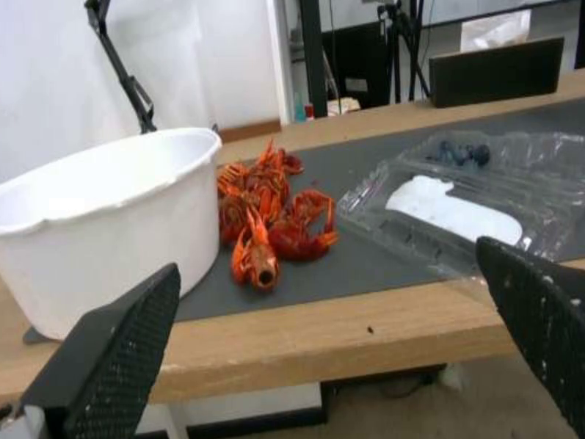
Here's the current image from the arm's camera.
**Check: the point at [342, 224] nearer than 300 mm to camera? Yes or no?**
No

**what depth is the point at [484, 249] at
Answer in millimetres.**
116

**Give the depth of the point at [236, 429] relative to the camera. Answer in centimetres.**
117.2

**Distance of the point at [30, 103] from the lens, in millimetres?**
867

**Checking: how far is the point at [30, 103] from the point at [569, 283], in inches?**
42.3

